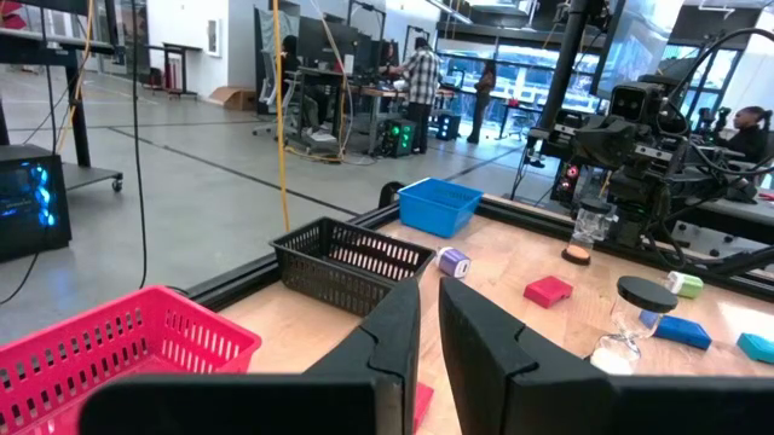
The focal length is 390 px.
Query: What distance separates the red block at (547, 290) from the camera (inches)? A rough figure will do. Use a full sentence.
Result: The distance between the lens and the red block at (547, 290) is 19in.
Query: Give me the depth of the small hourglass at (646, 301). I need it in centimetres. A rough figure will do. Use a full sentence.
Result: From the viewpoint of this photo, the small hourglass at (646, 301) is 32cm away.
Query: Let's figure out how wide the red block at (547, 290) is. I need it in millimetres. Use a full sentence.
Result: To fit around the red block at (547, 290), the fingers should spread 39mm.
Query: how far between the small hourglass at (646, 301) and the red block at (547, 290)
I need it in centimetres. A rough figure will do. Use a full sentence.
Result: As the crow flies, the small hourglass at (646, 301) to the red block at (547, 290) is 17cm.
